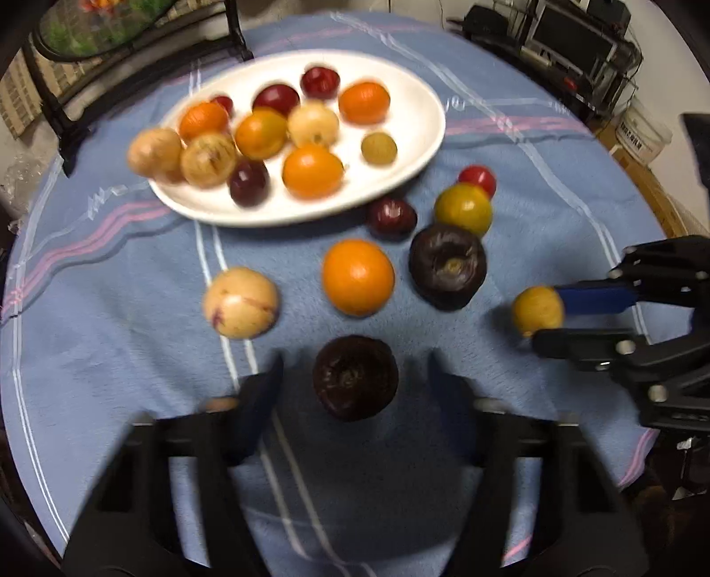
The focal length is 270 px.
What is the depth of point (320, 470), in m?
0.113
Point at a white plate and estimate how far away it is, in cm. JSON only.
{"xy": [415, 121], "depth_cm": 20.5}
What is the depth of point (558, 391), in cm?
12.8
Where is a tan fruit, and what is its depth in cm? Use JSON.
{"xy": [240, 303], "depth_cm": 12.5}
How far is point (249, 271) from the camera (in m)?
0.138
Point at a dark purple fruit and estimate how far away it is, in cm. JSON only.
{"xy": [356, 375], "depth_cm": 11.7}
